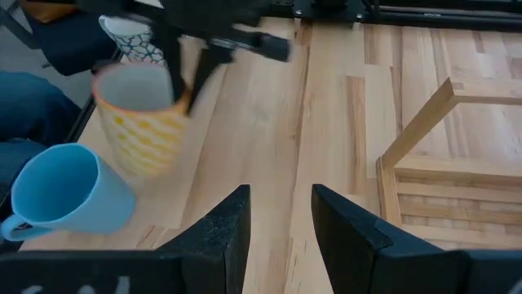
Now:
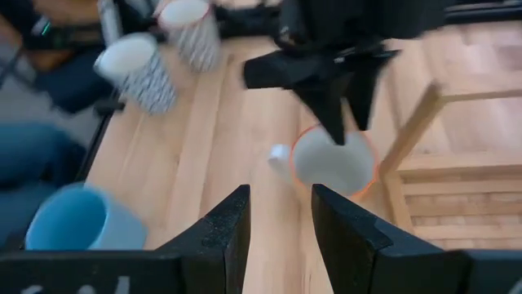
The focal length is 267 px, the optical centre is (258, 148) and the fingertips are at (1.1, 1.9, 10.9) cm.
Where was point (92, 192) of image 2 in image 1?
[85, 147]
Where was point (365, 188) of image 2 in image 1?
[360, 182]
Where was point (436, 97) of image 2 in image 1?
[451, 95]
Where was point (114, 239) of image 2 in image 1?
[101, 207]
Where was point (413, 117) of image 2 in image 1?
[419, 114]
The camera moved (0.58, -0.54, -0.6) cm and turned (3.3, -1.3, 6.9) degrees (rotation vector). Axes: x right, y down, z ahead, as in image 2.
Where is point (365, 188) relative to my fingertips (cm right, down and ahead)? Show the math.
Match in image 1: (360, 182)
Lens distortion: small
Corrected for the turn = (360, 182) rotated by (-3.3, 1.3, -6.9) degrees = (372, 185)
Parallax in x = 372 - 365 = 7 px, too small to triangulate
Depth by eye ≈ 27.5 cm
Right of the camera ≈ 11.2 cm
Down from the camera ≈ 4.1 cm
Offset = (right, down, depth) - fingertips = (11.2, 4.1, 27.5) - (1.1, 1.9, 10.9) = (10.1, 2.2, 16.6) cm
Between the fingers? no
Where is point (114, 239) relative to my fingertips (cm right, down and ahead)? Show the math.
Match in image 1: (101, 207)
Lens distortion: small
Corrected for the turn = (101, 207) rotated by (-3.3, 1.3, -6.9) degrees = (116, 241)
Parallax in x = 116 - 114 = 2 px, too small to triangulate
Depth by eye ≈ 28.0 cm
Right of the camera ≈ -15.3 cm
Down from the camera ≈ 9.7 cm
Offset = (right, down, depth) - fingertips = (-15.3, 9.7, 28.0) - (1.1, 1.9, 10.9) = (-16.4, 7.8, 17.1) cm
Between the fingers? no
